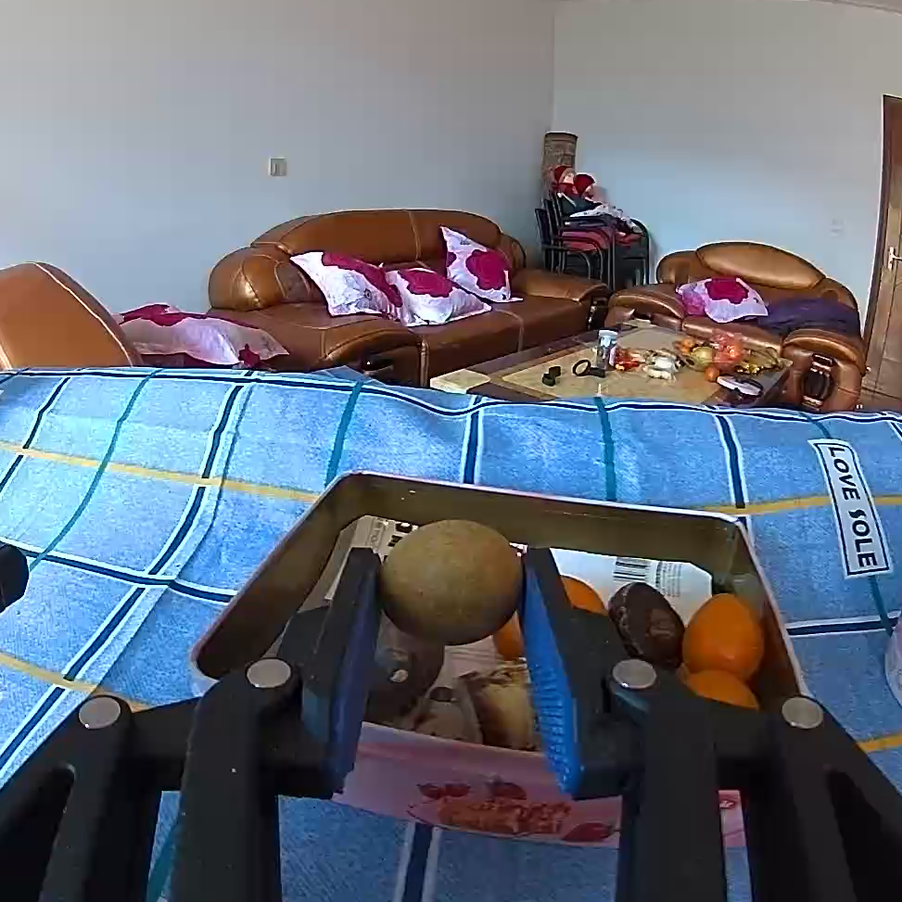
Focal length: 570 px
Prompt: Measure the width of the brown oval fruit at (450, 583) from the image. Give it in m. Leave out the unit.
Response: 0.027

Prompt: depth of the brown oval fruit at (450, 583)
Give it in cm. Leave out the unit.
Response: 10.5

